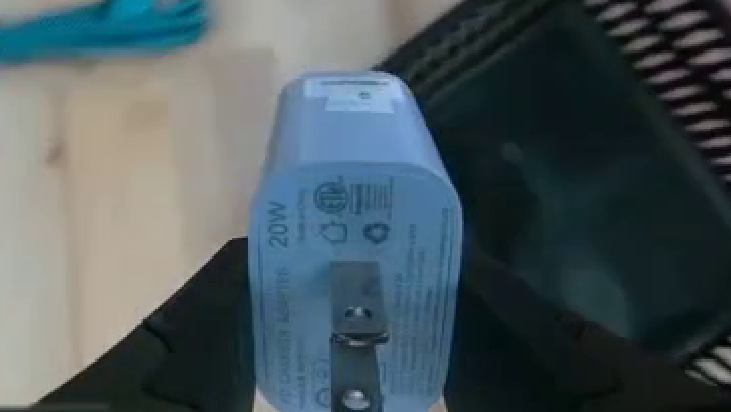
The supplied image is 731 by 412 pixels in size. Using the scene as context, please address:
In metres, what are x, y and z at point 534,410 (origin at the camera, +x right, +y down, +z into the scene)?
(0.018, 0.022, 0.075)

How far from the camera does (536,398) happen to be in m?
0.074

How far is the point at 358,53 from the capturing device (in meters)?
0.245

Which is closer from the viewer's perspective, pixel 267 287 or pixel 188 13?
pixel 267 287

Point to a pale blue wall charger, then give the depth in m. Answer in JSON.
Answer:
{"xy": [356, 241], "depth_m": 0.087}

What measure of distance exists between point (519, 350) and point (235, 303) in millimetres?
33

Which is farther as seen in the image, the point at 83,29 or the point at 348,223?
the point at 83,29

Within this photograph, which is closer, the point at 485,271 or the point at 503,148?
the point at 485,271

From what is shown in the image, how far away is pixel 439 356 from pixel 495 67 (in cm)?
16.8

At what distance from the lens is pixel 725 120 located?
0.711ft

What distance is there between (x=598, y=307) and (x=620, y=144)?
59mm

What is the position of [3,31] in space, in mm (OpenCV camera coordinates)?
(-138, -66, 233)

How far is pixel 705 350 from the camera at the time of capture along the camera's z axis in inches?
9.58

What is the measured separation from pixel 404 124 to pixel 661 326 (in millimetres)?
186

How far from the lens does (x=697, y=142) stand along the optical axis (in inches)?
9.35

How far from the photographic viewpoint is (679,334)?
0.246 metres

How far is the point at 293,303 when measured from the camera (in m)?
0.090

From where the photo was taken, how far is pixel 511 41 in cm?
23.9
